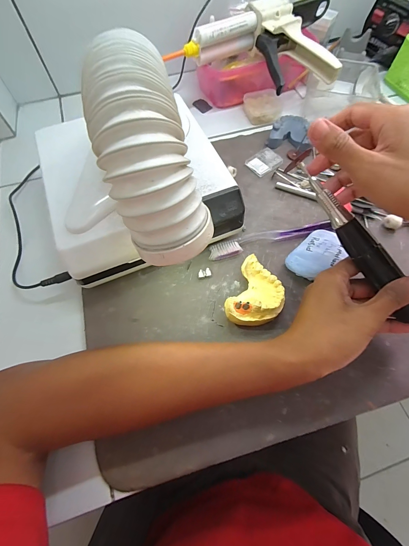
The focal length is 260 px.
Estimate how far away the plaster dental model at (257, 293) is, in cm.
27.8
